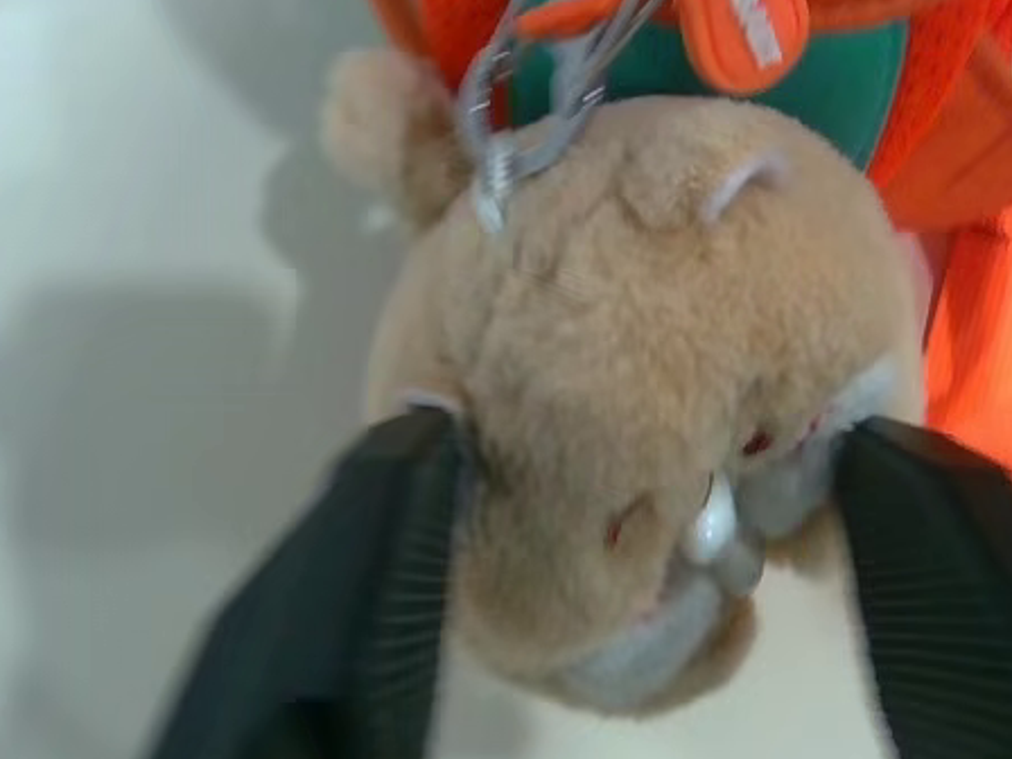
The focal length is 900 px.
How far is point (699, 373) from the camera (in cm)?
9.1
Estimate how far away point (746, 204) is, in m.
0.09
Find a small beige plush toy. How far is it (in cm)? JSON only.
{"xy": [644, 425], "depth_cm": 9.0}
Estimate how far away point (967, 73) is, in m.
0.13
